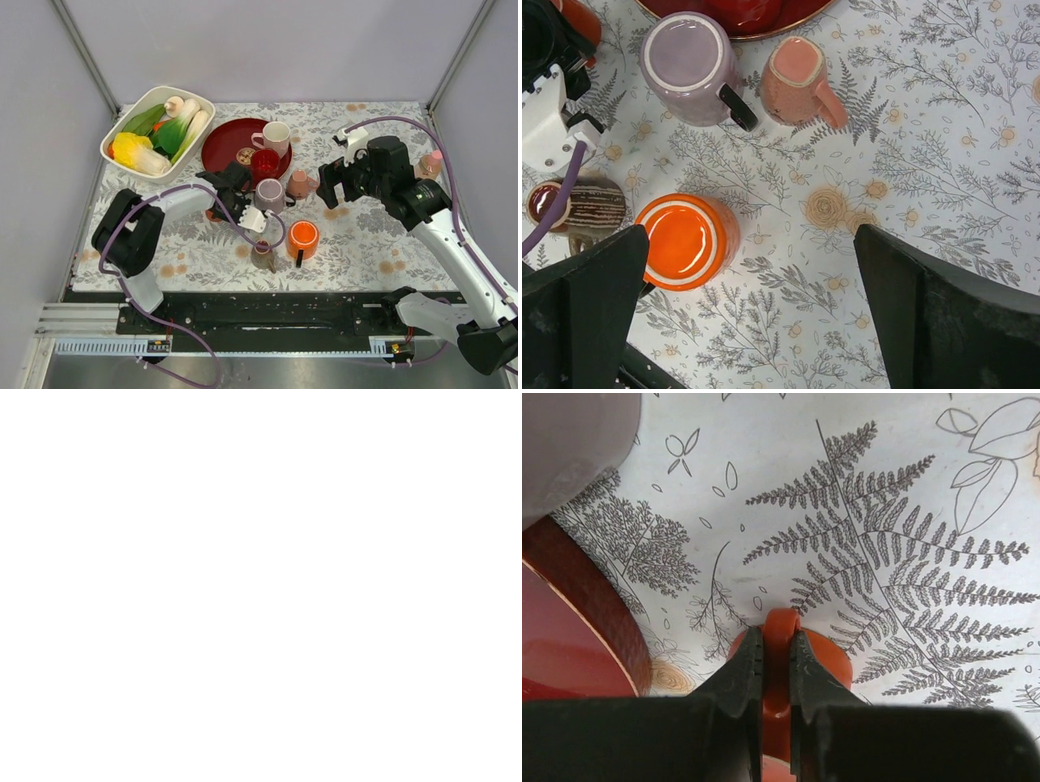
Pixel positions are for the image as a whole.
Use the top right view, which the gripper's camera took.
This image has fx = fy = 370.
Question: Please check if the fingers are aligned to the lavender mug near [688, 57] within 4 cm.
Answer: nope

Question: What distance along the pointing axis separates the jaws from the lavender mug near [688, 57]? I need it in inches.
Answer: 8.4 in

